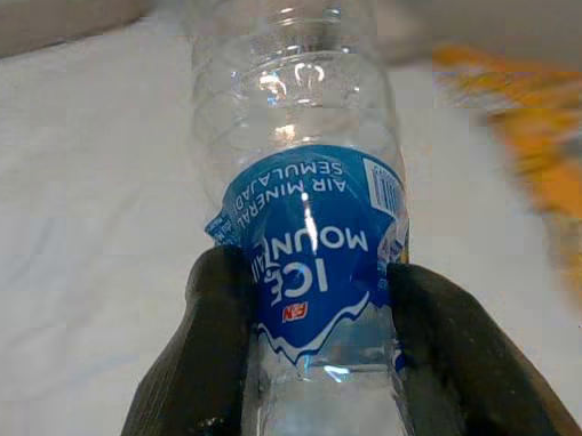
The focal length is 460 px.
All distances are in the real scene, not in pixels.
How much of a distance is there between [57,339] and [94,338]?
0.90 inches

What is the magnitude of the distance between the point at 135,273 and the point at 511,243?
15.35 inches

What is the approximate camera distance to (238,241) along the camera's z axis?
0.100 metres

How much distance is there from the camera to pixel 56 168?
19.67 inches

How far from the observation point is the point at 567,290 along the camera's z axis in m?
0.426

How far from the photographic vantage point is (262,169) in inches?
3.87

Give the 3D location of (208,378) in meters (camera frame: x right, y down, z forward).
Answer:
(-0.011, 0.021, 0.061)

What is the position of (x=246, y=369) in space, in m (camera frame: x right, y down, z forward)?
(-0.006, 0.021, 0.065)

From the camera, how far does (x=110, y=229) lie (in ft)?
1.377

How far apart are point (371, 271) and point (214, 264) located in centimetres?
3.0

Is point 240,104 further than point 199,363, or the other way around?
point 240,104

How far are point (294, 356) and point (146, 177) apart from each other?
18.14 inches

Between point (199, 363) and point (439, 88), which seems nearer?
point (199, 363)

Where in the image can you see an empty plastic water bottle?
[303,190]

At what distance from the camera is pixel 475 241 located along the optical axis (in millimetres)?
500

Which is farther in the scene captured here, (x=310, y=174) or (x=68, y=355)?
(x=68, y=355)

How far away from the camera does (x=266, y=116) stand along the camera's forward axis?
11.7cm

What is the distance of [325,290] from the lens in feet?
0.283
